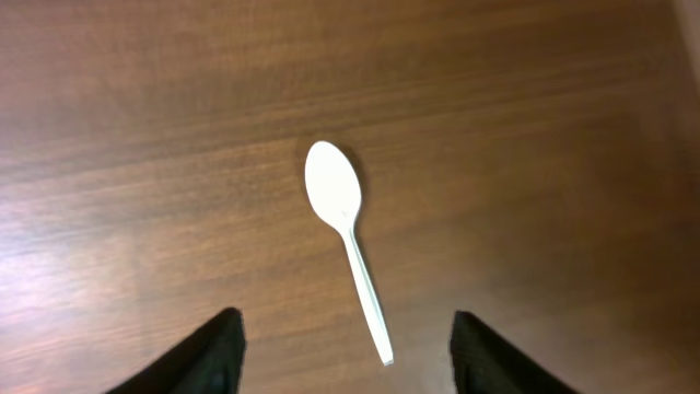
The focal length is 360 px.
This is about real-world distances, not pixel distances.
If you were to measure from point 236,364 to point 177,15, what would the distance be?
27.2 cm

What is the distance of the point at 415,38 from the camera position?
28.6 centimetres

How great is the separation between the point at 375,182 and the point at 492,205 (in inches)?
3.79

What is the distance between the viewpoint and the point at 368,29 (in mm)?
282

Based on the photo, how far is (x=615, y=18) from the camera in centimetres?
30.6

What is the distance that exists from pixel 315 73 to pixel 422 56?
8.8 cm

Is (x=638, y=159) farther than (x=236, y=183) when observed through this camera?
Yes

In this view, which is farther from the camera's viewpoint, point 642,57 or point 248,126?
point 642,57

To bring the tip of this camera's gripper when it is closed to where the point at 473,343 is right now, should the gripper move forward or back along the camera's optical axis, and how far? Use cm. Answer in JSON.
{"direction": "back", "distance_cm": 1.7}

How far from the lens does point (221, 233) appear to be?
0.259 m

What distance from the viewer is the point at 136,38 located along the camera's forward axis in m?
0.263

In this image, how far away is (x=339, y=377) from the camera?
0.855 ft

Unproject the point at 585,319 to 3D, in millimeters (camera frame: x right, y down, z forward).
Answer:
(193, 99, 284)

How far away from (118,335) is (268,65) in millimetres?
224

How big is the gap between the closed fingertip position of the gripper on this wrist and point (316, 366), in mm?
189

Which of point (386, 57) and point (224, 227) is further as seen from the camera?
point (386, 57)

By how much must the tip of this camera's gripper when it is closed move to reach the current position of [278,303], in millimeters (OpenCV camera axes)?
(-50, 44, 165)

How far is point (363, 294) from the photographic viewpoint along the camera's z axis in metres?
0.265

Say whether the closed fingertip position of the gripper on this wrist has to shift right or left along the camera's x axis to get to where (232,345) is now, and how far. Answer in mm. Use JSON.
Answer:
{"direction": "left", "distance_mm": 27}

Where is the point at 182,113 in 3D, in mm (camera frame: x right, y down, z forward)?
(-122, -61, 263)

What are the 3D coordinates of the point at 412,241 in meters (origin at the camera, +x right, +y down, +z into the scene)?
(0.051, 0.035, 0.274)

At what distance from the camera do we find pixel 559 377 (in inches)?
10.94

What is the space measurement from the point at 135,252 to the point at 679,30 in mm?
486

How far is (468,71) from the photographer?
288mm

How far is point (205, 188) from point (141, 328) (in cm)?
10.8
